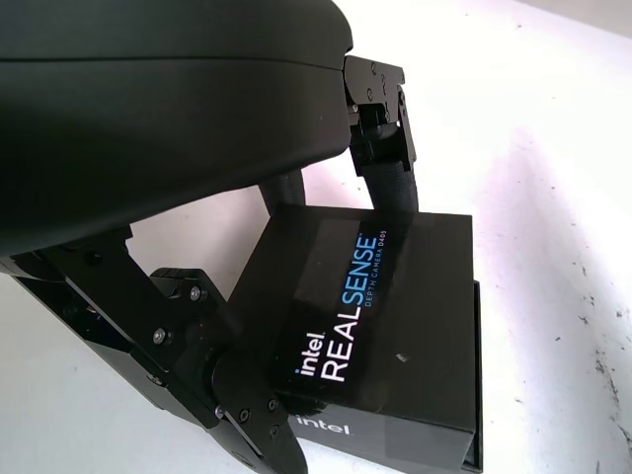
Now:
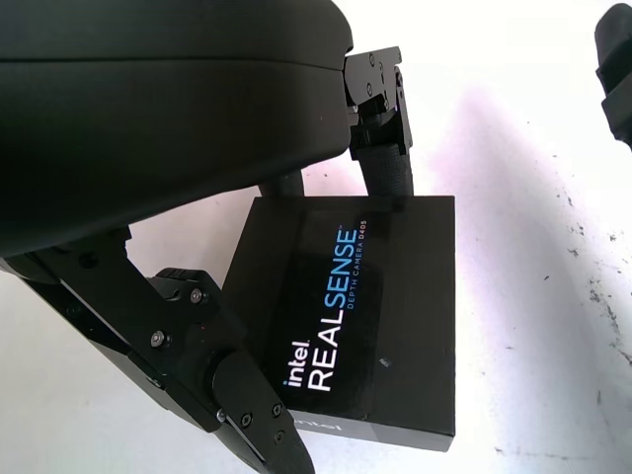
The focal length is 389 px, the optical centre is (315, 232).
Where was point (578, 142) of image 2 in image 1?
[595, 219]
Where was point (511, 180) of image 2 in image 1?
[533, 237]
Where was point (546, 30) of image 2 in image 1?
[576, 111]
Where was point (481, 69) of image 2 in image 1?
[516, 129]
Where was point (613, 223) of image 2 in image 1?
[620, 301]
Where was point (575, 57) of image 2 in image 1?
[598, 142]
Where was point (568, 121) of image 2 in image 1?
[588, 197]
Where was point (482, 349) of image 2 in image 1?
[492, 395]
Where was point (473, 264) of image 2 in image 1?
[491, 309]
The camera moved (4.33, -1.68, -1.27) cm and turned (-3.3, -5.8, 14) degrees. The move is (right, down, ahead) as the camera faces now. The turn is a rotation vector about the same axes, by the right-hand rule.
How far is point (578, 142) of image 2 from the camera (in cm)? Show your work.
Same point in image 1: (595, 219)
Lens distortion: small
Corrected for the turn = (595, 219) rotated by (3.3, 5.8, -14) degrees = (647, 116)
Shift in x = 647 - 578 = 69 px
Pixels from centre = 647 - 315 = 332 px
Depth = (focal length * move right - pixels from centre * move ahead) / shift = (389 * 4.33 - 332 * (-1.27)) / 69 = (1684.37 - (-421.64)) / 69 = 2106.01 / 69 = 30.5 cm
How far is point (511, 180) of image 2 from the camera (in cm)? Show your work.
Same point in image 1: (533, 237)
Lens distortion: small
Corrected for the turn = (533, 237) rotated by (3.3, 5.8, -14) degrees = (580, 153)
Shift in x = 580 - 511 = 69 px
Pixels from centre = 580 - 315 = 265 px
Depth = (focal length * move right - pixels from centre * move ahead) / shift = (389 * 4.33 - 265 * (-1.27)) / 69 = (1684.37 - (-336.55)) / 69 = 2020.92 / 69 = 29.3 cm
